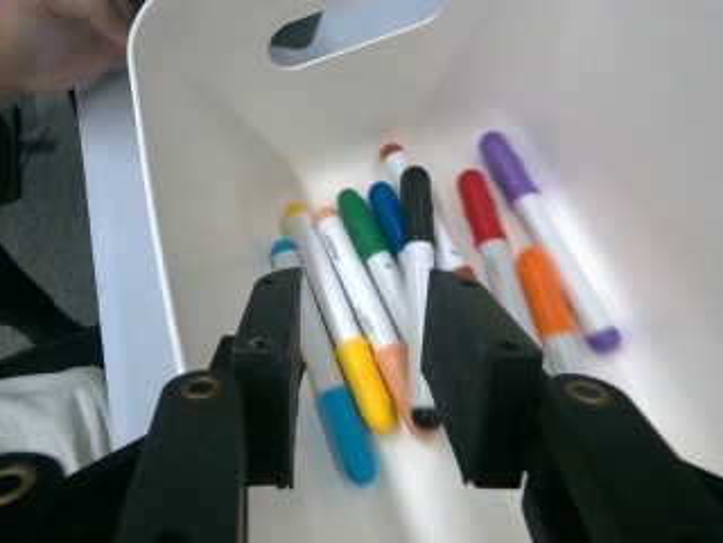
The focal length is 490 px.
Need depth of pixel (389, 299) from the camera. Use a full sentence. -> Pixel (389, 299) sits 0.254 m from the camera.
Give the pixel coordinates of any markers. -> (403, 272)
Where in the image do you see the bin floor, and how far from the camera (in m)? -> (672, 261), 0.225 m
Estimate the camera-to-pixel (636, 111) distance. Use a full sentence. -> From the viewpoint of this photo, pixel (636, 111) is 0.212 m away.
